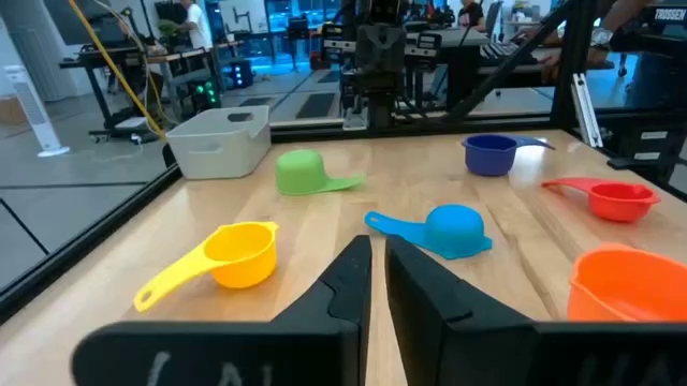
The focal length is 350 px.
Is the handle near 194,264 to the gripper's left or to its right?
Left.
Is the yellow plastic measuring cup to the gripper's left or to its right?
Left.
Up-down offset from the TCP line to the handle near 194,264, per the wrist camera?
Down by 11.1cm.
